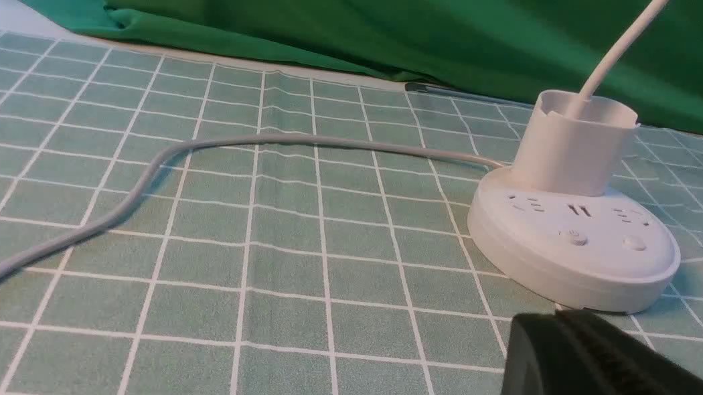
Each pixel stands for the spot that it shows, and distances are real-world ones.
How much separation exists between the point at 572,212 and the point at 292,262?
18.5cm

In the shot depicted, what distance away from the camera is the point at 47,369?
0.261 meters

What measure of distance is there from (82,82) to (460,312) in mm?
354

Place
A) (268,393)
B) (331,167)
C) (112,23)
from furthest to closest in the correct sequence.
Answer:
1. (112,23)
2. (331,167)
3. (268,393)

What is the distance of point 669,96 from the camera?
631 millimetres

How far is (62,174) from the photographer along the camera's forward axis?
1.247ft

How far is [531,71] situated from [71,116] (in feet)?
1.394

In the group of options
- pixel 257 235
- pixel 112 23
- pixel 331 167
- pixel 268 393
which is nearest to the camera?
pixel 268 393

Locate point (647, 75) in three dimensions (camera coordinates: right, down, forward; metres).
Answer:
(0.295, -0.121, 0.623)

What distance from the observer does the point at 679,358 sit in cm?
35.2

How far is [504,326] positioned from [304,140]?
0.216m

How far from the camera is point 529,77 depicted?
61.4cm

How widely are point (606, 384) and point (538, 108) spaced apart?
33.3 cm

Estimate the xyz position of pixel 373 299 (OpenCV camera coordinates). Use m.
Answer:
(0.012, 0.058, 0.343)

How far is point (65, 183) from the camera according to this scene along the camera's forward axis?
374mm

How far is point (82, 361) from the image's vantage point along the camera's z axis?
268 millimetres

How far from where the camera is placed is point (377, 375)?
0.297 metres

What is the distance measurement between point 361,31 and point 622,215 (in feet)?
1.015

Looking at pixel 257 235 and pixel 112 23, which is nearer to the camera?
pixel 257 235

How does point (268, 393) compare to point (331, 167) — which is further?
point (331, 167)

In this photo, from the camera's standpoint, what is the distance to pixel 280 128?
49.2cm

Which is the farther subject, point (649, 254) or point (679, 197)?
point (679, 197)

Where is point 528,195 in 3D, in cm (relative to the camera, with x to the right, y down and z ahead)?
(11.7, -0.1, 40.8)
